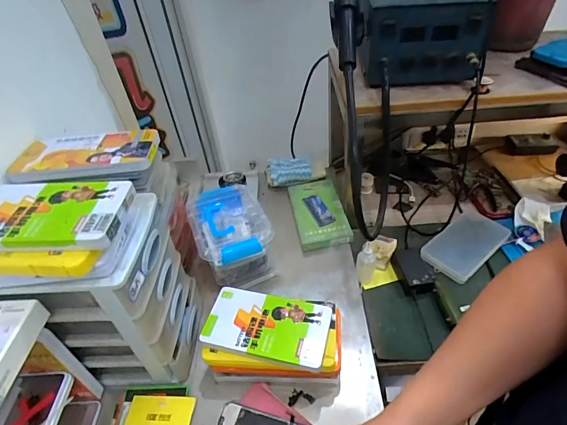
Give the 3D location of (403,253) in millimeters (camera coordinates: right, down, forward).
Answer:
(237, 81, 715)

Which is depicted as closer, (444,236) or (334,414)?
(334,414)

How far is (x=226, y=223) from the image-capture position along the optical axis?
692 millimetres

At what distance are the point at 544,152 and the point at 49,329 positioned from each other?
1065 mm

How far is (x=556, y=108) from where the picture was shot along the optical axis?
24.00 inches

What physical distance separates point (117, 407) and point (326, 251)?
428 mm

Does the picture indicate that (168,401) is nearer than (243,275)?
Yes

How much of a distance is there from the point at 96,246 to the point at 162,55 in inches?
46.57

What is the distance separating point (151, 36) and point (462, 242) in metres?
1.226

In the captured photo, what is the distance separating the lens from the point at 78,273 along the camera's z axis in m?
0.373

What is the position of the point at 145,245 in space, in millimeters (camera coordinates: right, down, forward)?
(-173, 41, 466)

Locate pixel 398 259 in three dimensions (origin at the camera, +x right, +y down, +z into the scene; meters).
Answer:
(0.225, 0.092, 0.711)

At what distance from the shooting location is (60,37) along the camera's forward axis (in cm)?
67.7

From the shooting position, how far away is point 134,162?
525 millimetres

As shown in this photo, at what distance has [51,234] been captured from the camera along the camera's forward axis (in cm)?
37.5

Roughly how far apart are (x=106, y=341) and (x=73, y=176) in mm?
230

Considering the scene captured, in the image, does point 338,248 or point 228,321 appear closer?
point 228,321

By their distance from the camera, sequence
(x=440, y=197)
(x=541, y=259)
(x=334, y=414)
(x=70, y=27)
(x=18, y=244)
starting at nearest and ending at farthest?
1. (x=541, y=259)
2. (x=18, y=244)
3. (x=334, y=414)
4. (x=70, y=27)
5. (x=440, y=197)

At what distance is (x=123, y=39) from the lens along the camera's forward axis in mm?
1335

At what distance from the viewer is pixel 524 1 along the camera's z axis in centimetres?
63.2

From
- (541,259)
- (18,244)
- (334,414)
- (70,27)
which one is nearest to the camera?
(541,259)

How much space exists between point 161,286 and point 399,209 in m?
0.567

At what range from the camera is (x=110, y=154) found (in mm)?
536
